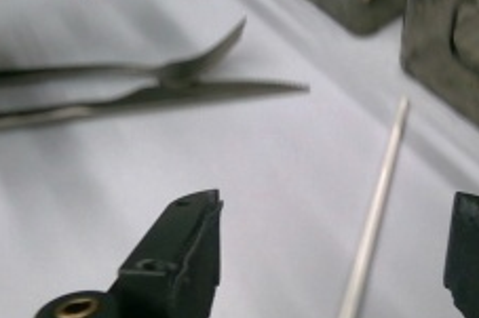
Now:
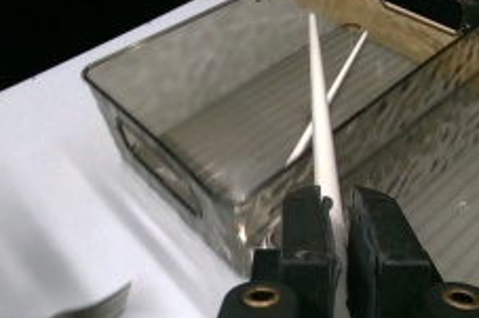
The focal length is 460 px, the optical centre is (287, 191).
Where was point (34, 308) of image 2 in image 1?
[147, 55]
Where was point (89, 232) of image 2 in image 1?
[198, 1]
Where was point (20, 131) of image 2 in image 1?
out of view
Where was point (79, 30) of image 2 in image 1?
out of view
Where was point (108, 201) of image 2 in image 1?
out of view
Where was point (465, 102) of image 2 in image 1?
out of view
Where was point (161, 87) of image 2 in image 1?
out of view
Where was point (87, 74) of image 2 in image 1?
out of view
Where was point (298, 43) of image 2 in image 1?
out of view
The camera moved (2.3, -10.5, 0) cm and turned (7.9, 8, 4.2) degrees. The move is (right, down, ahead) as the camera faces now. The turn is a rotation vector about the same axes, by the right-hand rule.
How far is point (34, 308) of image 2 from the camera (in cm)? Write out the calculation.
In image 1: (147, 55)
Lens distortion: small
With the camera's turn undone = (147, 55) rotated by (-7.9, -8, -4.2) degrees = (71, 129)
Disparity in y = 129 - 308 = -179 px
Pixels from centre = 129 - 191 = -62 px
Depth = (focal length * move down - pixels from centre * move ahead) / disparity = (460 * (-10.5) - (-62) * 0) / (-179) = (-4830 - 0) / (-179) = -4830 / (-179) = 27.0 cm
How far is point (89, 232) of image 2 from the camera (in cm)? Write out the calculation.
In image 1: (198, 1)
Lens distortion: small
With the camera's turn undone = (198, 1) rotated by (-7.9, -8, -4.2) degrees = (123, 75)
Disparity in y = 75 - 232 = -157 px
Pixels from centre = 75 - 191 = -116 px
Depth = (focal length * move down - pixels from centre * move ahead) / disparity = (460 * (-10.5) - (-116) * 0) / (-157) = (-4830 - 0) / (-157) = -4830 / (-157) = 30.8 cm
